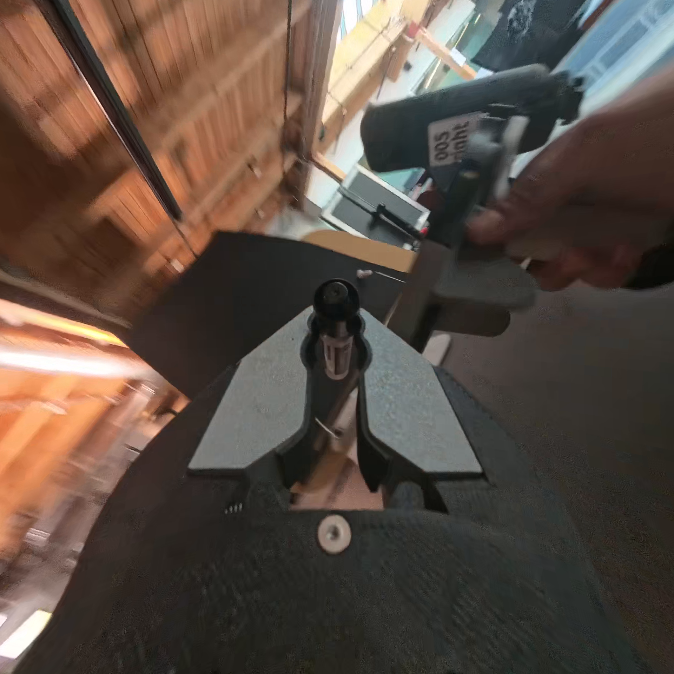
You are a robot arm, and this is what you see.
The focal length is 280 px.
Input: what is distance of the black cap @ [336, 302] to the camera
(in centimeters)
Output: approx. 11 cm
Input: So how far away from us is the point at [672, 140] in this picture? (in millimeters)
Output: approx. 110 mm
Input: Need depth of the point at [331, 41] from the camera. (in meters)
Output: approx. 3.89 m
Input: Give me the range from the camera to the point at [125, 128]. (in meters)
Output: approx. 2.24 m
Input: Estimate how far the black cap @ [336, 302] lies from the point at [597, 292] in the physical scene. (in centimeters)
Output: approx. 24 cm
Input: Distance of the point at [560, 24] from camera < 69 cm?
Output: no
